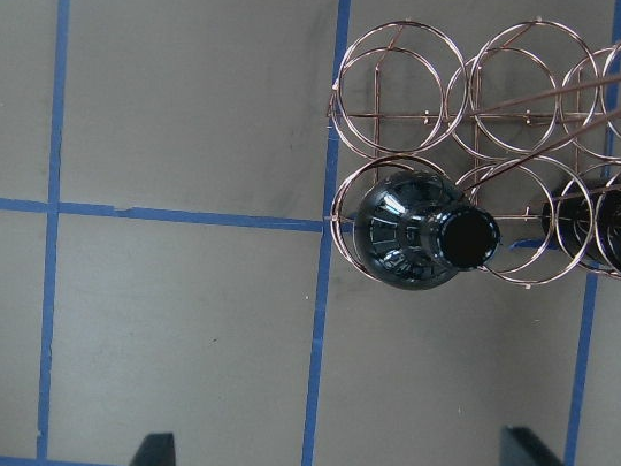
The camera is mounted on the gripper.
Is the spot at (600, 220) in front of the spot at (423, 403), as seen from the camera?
Yes.

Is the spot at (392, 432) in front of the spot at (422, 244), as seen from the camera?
No.

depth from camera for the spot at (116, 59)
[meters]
0.461

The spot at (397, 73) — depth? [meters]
0.464

